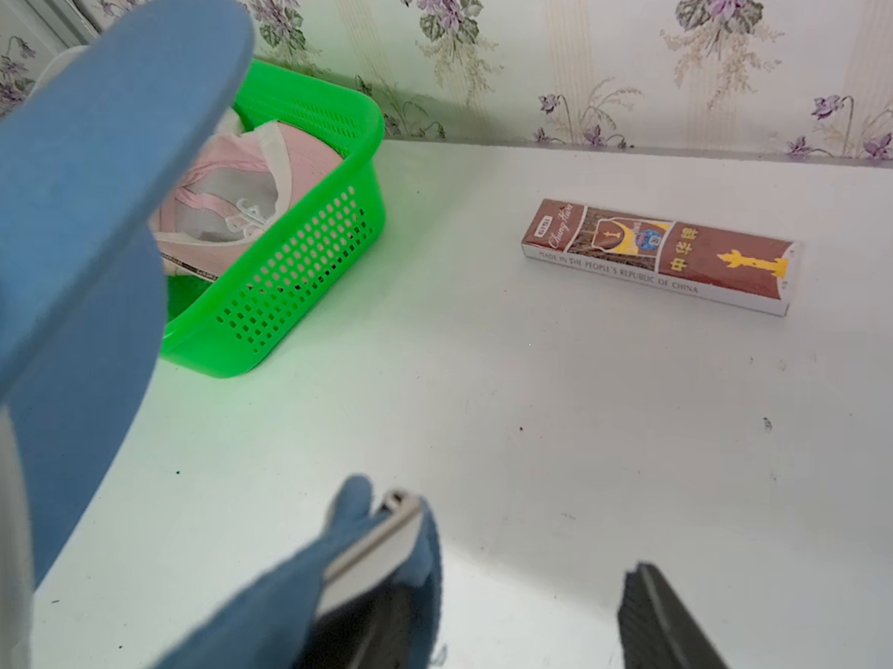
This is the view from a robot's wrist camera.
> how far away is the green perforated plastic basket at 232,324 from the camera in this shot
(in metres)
0.37 metres
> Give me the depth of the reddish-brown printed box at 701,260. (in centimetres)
36 centimetres
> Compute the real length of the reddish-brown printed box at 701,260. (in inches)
7 inches
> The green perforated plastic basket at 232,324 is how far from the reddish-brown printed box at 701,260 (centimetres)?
34 centimetres
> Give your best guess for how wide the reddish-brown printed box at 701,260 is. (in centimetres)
5 centimetres
